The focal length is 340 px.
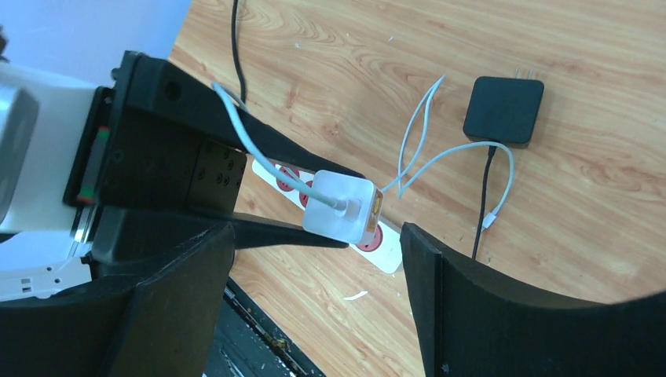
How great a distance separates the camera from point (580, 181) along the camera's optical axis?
1.045 feet

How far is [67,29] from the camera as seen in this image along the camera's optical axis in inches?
22.05

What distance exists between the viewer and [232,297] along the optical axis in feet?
1.746

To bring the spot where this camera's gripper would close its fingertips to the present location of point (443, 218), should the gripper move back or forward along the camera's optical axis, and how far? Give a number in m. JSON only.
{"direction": "forward", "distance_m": 0.228}

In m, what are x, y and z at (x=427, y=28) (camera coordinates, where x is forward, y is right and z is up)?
(0.405, 0.118, 0.190)

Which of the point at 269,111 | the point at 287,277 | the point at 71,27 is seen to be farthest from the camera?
the point at 71,27

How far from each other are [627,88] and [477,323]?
359mm

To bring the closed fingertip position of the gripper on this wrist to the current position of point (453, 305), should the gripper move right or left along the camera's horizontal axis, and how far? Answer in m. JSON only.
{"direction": "right", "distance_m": 0.037}

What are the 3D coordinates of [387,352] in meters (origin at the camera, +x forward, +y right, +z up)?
(0.393, 0.068, -0.194)

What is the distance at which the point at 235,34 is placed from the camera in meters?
0.562

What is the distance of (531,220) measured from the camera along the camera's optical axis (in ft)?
1.101

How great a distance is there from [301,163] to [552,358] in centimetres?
13.8

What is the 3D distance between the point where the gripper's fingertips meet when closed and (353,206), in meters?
0.023

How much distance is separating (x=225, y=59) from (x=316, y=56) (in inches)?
7.26

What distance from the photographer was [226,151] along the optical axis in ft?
0.645

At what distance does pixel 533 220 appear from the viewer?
334mm

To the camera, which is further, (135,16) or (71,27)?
(135,16)

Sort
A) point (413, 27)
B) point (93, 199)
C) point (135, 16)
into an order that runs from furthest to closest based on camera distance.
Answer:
point (135, 16) > point (413, 27) > point (93, 199)

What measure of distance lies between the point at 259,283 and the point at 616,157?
1.458ft

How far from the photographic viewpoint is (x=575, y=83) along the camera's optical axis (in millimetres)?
327

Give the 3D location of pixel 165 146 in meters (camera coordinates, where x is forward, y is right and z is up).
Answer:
(0.151, -0.074, 0.018)

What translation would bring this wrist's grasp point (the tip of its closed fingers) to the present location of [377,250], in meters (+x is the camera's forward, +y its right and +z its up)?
(0.231, 0.059, -0.052)

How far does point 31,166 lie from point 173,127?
53mm

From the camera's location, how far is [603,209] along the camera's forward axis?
30.8 cm

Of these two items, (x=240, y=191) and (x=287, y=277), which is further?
(x=240, y=191)

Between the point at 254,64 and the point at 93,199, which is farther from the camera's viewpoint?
the point at 254,64

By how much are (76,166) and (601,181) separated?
395 mm
